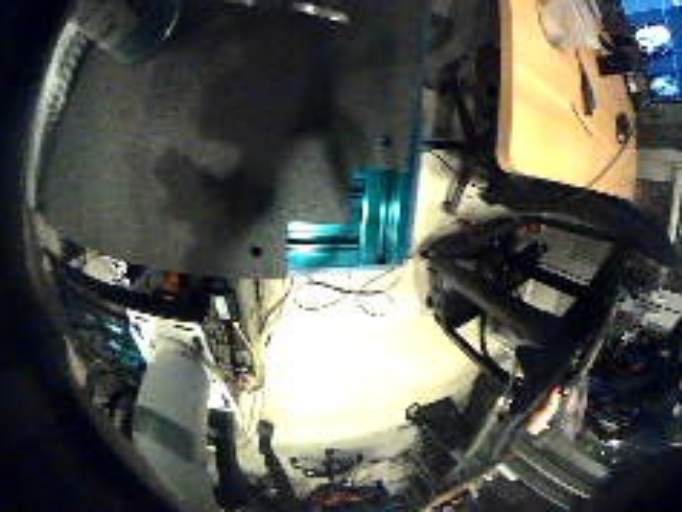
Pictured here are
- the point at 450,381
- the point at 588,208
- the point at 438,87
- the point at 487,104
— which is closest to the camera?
the point at 588,208

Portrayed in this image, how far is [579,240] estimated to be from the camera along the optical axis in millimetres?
888

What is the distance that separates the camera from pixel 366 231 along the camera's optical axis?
0.635 feet

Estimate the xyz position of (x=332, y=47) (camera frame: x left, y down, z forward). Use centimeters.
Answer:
(2.0, -15.0, 11.7)

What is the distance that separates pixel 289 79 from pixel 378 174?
0.105m

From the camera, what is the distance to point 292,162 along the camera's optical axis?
0.488 feet

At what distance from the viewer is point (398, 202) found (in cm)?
18.9

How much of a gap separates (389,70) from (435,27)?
946 millimetres

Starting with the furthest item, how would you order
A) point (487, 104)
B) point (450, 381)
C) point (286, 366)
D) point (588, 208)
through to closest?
point (450, 381) → point (286, 366) → point (487, 104) → point (588, 208)

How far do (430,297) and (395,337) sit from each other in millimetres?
311

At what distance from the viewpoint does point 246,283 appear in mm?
833

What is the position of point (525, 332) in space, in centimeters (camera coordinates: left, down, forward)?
(-47.2, 25.2, 45.9)

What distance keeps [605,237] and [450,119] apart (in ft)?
3.291

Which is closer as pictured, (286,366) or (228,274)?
(228,274)

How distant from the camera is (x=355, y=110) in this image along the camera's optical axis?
13.9cm

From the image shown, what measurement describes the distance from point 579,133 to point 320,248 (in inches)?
19.84

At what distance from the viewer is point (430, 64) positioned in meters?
0.472

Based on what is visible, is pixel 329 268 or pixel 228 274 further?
pixel 329 268

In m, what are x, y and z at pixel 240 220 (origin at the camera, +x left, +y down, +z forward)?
(0.074, -0.022, 0.158)

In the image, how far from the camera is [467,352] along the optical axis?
0.832m

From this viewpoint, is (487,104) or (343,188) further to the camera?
(487,104)

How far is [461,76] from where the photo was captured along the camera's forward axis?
72.6 centimetres

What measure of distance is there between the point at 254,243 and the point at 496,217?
1.302m
